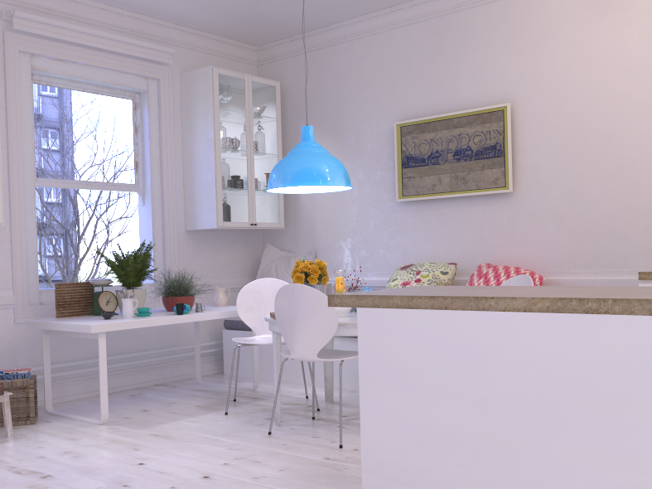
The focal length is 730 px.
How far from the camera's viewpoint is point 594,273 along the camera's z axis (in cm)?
497

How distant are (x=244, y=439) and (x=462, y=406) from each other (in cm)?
190

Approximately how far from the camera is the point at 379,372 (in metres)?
2.54

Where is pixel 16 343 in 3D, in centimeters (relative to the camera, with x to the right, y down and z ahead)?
(-213, 68, 496)

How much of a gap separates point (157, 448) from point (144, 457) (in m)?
0.16

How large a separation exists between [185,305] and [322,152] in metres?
1.39

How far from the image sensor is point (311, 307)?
3.82 m

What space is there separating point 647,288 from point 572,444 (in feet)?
2.27

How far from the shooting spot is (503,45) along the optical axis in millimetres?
5387

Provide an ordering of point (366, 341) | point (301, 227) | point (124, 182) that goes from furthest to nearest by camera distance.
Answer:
1. point (301, 227)
2. point (124, 182)
3. point (366, 341)

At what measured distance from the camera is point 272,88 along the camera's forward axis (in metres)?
6.50

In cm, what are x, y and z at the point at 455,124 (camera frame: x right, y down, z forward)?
(96, -89, 556)

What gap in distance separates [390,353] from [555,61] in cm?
337

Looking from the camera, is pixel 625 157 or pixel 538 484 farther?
pixel 625 157

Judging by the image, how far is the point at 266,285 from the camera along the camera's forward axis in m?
5.08

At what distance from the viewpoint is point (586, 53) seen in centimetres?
501

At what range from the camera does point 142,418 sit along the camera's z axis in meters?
4.51

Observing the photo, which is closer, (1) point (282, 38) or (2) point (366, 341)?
(2) point (366, 341)

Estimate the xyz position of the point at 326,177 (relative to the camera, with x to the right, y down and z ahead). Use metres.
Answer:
(0.00, -0.40, 4.49)

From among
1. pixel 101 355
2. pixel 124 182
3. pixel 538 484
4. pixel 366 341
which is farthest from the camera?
pixel 124 182

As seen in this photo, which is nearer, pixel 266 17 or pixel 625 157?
pixel 625 157

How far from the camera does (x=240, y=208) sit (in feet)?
20.1

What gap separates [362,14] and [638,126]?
7.79ft
